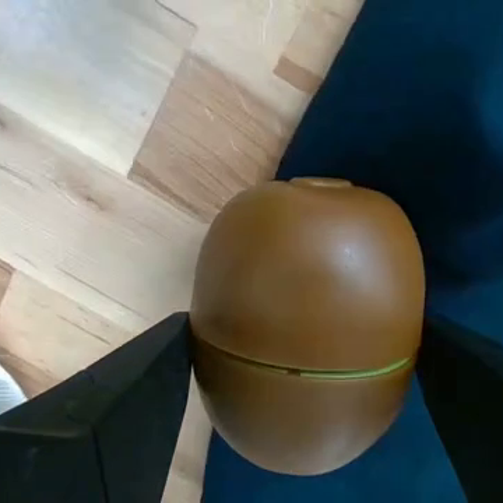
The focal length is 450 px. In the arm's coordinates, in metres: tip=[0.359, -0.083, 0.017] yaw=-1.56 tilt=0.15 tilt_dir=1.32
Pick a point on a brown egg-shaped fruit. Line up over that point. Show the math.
Brown egg-shaped fruit: at (310, 329)
Where the gripper would land: (308, 330)
Error right in the image ≈ 0.001 m
Error up in the image ≈ 0.013 m
Image right, in the arm's axes = (cos(yaw), sin(yaw)) = (cos(-1.56), sin(-1.56)) = (0.011, -1.000)
Image up, in the arm's axes = (-sin(yaw), cos(yaw)) = (1.000, 0.011)
Move = error right * image right + error up * image up = 0.001 * (0.011, -1.000) + 0.013 * (1.000, 0.011) = (0.013, -0.001) m
Target = tip + move = (0.359, -0.083) + (0.013, -0.001) = (0.372, -0.084) m
Length of the move = sqrt(0.013^2 + (-0.001)^2) = 0.013 m
Already lined up (within 0.02 m)? 0.013 < 0.02, so yes
